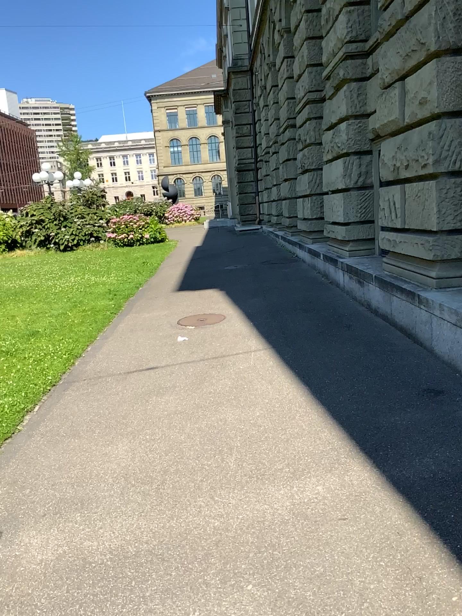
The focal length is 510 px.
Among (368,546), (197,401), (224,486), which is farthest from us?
(197,401)

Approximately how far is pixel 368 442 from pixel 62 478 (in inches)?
74.1

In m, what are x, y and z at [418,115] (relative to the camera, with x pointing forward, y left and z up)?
(4.72, -1.74, 1.71)

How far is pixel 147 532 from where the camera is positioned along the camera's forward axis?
8.32ft

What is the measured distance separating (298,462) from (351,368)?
1.60m

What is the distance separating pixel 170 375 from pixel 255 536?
8.33 feet

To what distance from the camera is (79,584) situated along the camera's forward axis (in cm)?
221

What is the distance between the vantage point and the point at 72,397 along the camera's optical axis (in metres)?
4.48

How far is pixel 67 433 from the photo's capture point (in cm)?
376

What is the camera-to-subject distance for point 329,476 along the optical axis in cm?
286

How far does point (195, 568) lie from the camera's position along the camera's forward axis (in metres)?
2.24

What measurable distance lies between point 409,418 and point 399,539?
4.07ft

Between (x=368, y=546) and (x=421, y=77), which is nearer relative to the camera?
(x=368, y=546)

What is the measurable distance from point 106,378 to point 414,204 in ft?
11.2

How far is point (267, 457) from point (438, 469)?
98 cm

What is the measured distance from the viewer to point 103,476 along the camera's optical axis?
3.11 metres

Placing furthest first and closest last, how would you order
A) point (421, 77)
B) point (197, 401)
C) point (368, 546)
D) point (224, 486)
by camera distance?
point (421, 77) > point (197, 401) > point (224, 486) > point (368, 546)

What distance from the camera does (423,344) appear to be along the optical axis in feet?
15.6

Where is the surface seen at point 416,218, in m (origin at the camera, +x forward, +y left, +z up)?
(4.91, -1.78, 0.79)

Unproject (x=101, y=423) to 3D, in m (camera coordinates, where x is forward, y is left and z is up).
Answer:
(3.89, 0.98, -0.93)

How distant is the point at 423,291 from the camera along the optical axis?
16.0 feet

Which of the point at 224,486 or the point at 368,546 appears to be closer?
the point at 368,546
